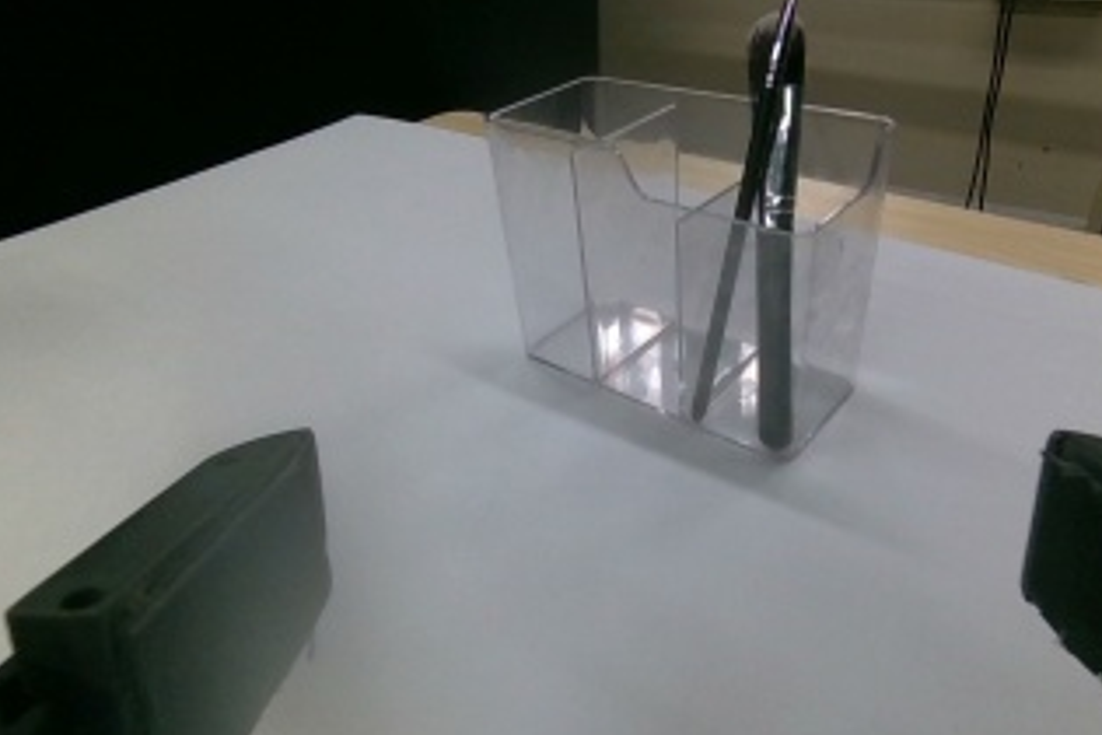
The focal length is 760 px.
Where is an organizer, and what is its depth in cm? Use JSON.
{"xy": [617, 152], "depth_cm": 23.3}
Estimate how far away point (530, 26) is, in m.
1.18
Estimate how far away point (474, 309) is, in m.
0.36
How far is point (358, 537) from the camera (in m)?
0.25
